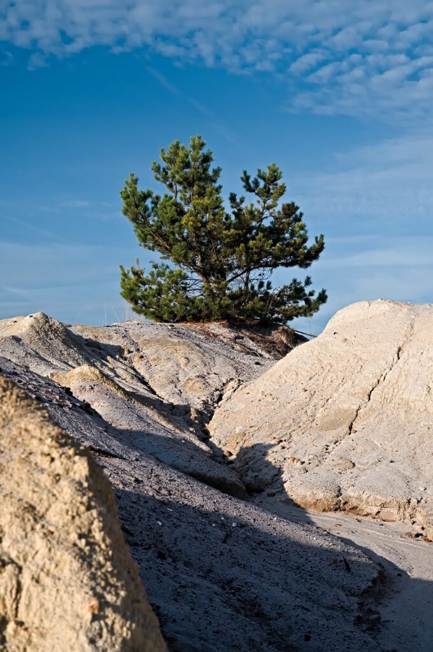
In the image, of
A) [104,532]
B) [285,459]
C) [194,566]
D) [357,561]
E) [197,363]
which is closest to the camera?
[104,532]

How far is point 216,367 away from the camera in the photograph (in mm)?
15609

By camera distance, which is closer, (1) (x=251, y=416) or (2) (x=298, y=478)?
(2) (x=298, y=478)

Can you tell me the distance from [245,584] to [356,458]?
479 cm

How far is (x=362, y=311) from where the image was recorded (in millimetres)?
13008

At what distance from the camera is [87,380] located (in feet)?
37.9

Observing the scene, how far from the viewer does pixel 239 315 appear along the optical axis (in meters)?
21.4

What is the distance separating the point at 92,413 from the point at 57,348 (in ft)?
19.7

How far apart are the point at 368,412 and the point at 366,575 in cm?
446

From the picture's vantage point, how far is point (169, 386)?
14492mm

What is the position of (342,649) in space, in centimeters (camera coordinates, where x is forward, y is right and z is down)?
(505, 97, 247)

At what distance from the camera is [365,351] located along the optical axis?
39.1 ft

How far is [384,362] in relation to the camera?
11438 millimetres

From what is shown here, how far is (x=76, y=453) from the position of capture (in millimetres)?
3221

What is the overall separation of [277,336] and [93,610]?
62.8ft

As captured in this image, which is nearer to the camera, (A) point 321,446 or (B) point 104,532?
(B) point 104,532

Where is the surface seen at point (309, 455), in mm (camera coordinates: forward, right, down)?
(10312, 1455, 2022)

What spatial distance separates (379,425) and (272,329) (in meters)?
11.7

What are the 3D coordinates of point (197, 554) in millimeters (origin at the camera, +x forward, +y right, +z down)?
(5711, -162, 1978)

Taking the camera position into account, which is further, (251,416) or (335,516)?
(251,416)

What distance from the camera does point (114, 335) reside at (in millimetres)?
17359

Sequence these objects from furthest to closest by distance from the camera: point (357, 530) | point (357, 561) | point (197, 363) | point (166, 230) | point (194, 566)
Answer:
point (166, 230)
point (197, 363)
point (357, 530)
point (357, 561)
point (194, 566)

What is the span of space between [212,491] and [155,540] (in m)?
2.08
